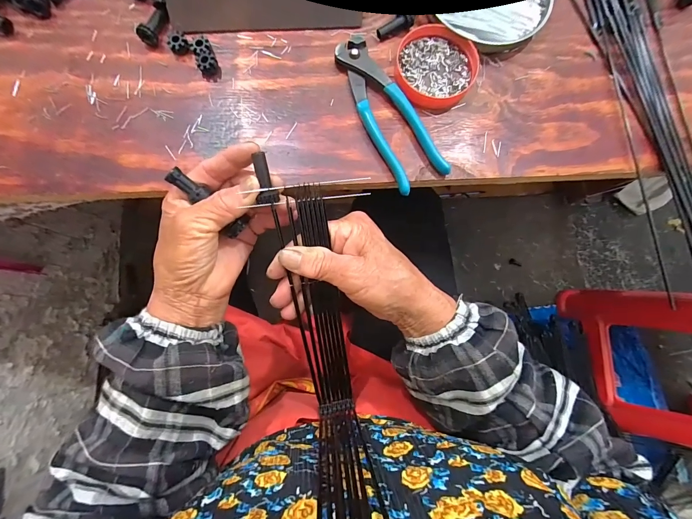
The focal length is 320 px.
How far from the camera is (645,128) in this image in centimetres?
33.0

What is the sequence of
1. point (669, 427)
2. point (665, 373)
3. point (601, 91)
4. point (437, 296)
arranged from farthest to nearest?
point (665, 373)
point (669, 427)
point (601, 91)
point (437, 296)

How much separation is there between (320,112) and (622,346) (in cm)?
129.5

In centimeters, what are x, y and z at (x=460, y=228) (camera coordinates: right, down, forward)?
(40.1, -10.7, 112.8)

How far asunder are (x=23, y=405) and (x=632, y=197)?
5.958 ft

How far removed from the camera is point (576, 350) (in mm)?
905

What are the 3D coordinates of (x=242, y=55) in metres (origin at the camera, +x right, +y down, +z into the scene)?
(-0.104, -0.204, 0.324)

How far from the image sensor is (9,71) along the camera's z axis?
30.9 cm

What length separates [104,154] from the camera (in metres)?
0.299

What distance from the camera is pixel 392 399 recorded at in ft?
1.158

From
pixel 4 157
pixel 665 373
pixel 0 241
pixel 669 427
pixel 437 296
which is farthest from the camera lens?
pixel 665 373

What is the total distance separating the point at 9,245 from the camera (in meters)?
0.694

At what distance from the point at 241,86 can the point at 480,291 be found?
97.8 cm

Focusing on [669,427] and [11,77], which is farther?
[669,427]

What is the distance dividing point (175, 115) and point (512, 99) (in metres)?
0.337

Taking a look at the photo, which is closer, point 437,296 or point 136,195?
point 437,296

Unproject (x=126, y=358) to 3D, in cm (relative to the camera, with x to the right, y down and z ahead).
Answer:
(-15.3, 6.9, 22.5)

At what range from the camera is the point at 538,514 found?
17.6 cm

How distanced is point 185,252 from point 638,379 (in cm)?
139.1

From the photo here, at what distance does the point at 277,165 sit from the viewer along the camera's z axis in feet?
1.013

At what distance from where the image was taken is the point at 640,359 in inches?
40.90

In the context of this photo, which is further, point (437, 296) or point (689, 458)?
point (689, 458)

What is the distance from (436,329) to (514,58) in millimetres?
299
